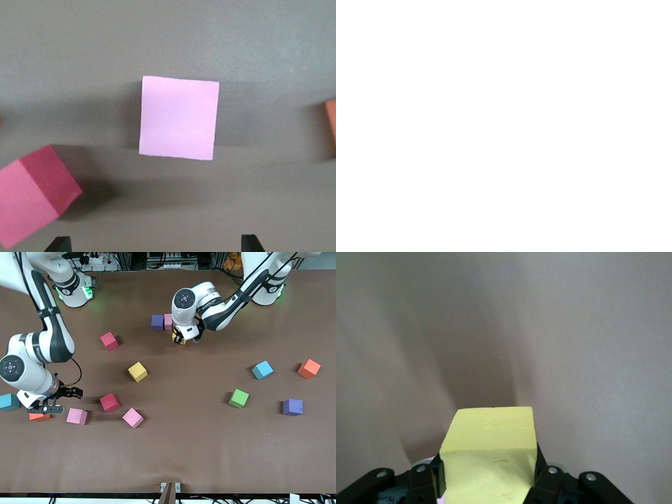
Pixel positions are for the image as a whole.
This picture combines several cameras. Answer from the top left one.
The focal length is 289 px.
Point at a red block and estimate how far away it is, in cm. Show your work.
Location: (21, 194)
Endpoints: (5, 166), (45, 226)
Span in the image = √((45 - 5)² + (226 - 166)²) = 72 px
True span ≈ 6.0 cm
Depth = focal length · true span / span in the image = 289 · 6.0 / 72 = 24.1 cm
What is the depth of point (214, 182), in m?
0.295
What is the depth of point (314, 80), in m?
0.276
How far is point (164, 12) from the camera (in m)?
0.270
